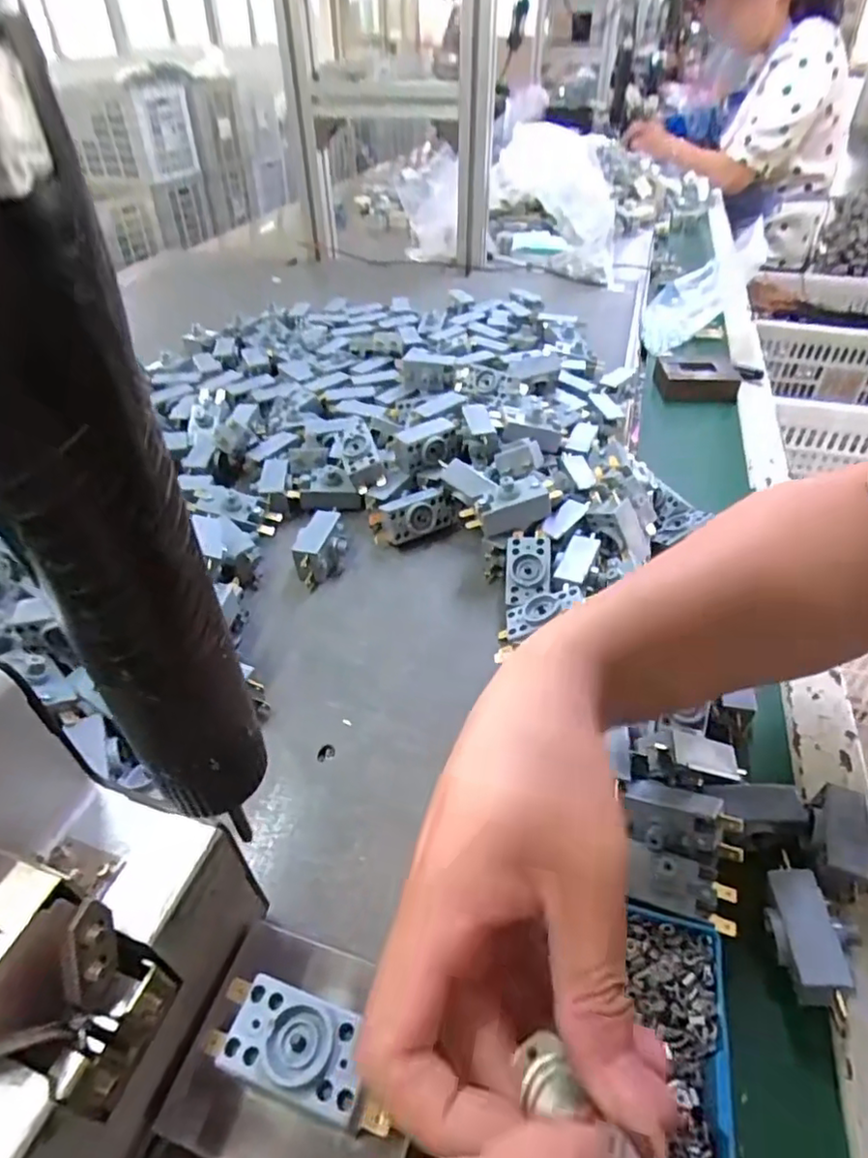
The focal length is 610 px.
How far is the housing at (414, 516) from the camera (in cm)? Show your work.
Edges: (373, 532), (456, 499)
Actual span: about 6.5 cm
Apparent span = sqrt((456 - 373)^2 + (532 - 499)^2) = 89 px
Distance = focal length * actual span / apparent span = 610 * 6.5 / 89 = 44.6 cm
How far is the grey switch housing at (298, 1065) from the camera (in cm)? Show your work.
Edges: (207, 1046), (390, 1126)
Actual span: about 6.6 cm
Apparent span = sqrt((390 - 207)^2 + (1126 - 1046)^2) = 200 px
Distance = focal length * actual span / apparent span = 610 * 6.6 / 200 = 20.1 cm
